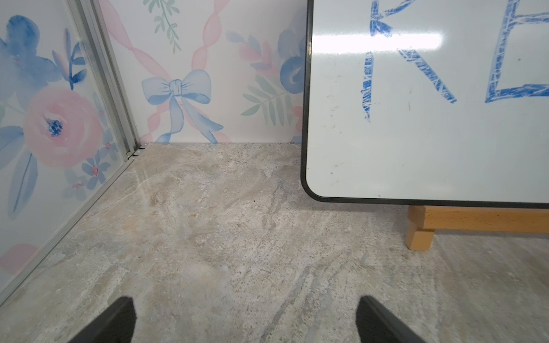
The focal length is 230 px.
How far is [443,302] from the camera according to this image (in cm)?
22.5

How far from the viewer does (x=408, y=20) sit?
224 millimetres

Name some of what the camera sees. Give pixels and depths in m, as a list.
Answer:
- white board (441, 105): 0.239 m

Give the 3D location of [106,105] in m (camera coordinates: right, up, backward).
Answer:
(-0.323, 0.118, -0.411)

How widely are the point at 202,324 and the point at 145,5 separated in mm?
451

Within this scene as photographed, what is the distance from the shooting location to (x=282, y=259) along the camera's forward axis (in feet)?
0.829

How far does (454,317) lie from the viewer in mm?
215

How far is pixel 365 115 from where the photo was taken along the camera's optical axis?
0.238m

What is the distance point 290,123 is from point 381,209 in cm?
22.8

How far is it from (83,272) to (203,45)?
0.364 metres

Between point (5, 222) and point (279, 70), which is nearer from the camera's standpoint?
point (5, 222)

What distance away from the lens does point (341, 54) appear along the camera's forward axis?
0.227 meters

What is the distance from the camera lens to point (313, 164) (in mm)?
243

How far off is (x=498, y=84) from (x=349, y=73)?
0.431 feet

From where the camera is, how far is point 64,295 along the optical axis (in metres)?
0.206

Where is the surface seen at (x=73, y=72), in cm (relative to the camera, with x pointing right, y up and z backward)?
(-33.0, 15.3, -34.6)

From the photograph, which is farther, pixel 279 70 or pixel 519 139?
pixel 279 70

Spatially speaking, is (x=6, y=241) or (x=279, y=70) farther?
(x=279, y=70)
